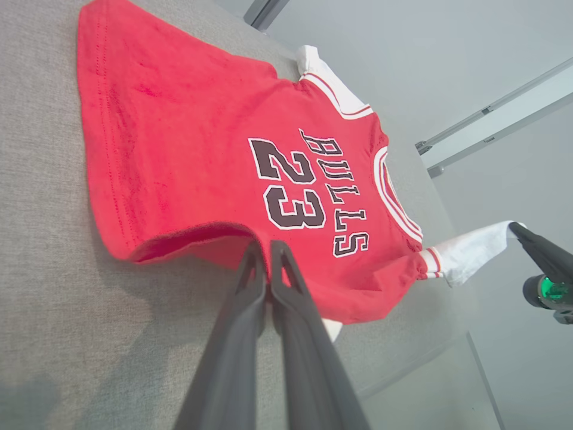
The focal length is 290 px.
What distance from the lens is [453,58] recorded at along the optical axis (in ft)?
3.040

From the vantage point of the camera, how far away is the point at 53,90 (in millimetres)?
175

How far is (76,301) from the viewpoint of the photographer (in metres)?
0.146

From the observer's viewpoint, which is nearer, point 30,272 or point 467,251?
point 30,272

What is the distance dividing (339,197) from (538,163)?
1.148m

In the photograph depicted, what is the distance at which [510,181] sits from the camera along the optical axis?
1.133 m

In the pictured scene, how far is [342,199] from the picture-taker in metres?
0.337

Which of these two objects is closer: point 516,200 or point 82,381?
point 82,381

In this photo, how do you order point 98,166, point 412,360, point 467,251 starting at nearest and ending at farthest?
point 98,166
point 467,251
point 412,360

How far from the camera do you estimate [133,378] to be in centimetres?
15.4

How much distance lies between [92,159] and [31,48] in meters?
0.085

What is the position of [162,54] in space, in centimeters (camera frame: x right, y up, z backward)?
(-9.8, 12.7, -22.9)

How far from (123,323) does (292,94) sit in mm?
305

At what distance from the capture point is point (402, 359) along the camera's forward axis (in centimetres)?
33.8

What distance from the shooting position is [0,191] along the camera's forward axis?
0.455 ft

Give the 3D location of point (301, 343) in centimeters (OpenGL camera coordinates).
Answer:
(0.4, -3.0, -6.7)

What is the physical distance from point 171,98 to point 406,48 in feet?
2.792
